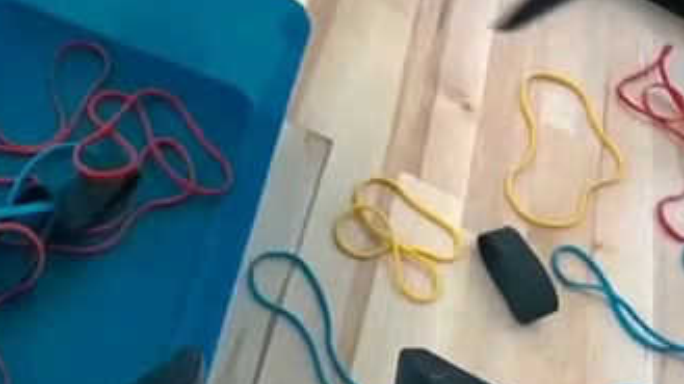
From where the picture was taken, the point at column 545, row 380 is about 380 mm away.
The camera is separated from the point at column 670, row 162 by 521 mm.
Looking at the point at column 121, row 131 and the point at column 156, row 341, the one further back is the point at column 121, row 131.
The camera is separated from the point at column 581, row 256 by 439 mm.
